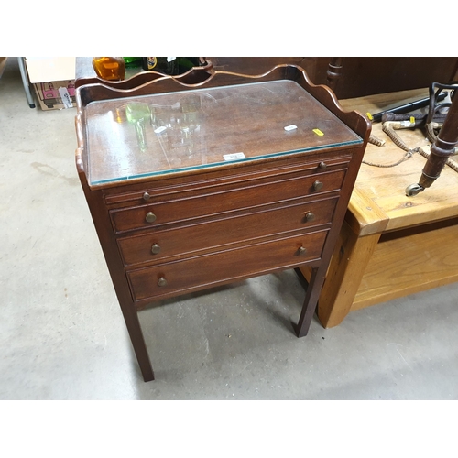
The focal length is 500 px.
Q: Give an estimate of the distance between the chest of drawers at pixel <213, 183> and the point at <131, 200>. Report lengths in millimetres.
A: About 158mm.
Q: The wooden table leg at pixel <344, 275> is how far from the camera in millimetres?
A: That's 1314mm.
Q: Please tell me whether the chest of drawers at pixel <213, 183> or the cardboard box at pixel <53, 81> is farther from the camera.
A: Probably the cardboard box.
Q: Guess how far the wooden drawer front at pixel <222, 181> is from the lens. Report lengths in millimetres.
A: It's roughly 961mm from the lens.
